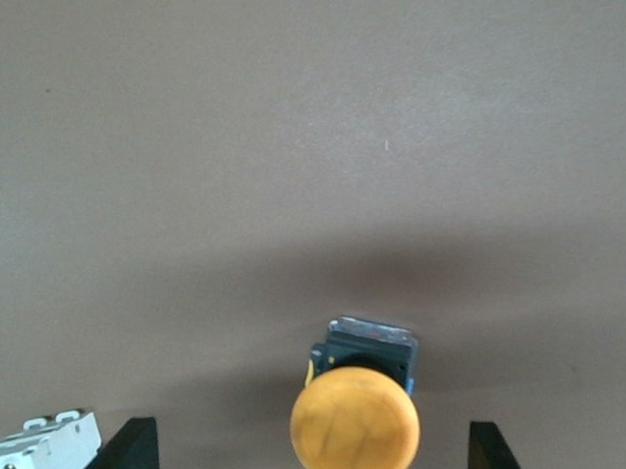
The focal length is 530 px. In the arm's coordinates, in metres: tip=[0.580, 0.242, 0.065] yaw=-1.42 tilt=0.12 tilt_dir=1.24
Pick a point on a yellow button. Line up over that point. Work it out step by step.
Yellow button: at (356, 424)
Spot straight below the gripper: (318, 435)
Offset right in the image ≈ 0.012 m
Offset up in the image ≈ 0.005 m
Image right, in the arm's axes = (cos(yaw), sin(yaw)) = (cos(-1.42), sin(-1.42)) = (0.150, -0.989)
Image up, in the arm's axes = (-sin(yaw), cos(yaw)) = (0.989, 0.150)
Move = offset right · image right + offset up · image up = 0.012 · (0.150, -0.989) + 0.005 · (0.989, 0.150) = (0.007, -0.011) m
Target = tip + move = (0.580, 0.242) + (0.007, -0.011) = (0.587, 0.231) m
Distance to move = √(0.007² + (-0.011)²) = 0.013 m
Lined up to begin with (within 0.02 m)? 0.013 < 0.02, so yes
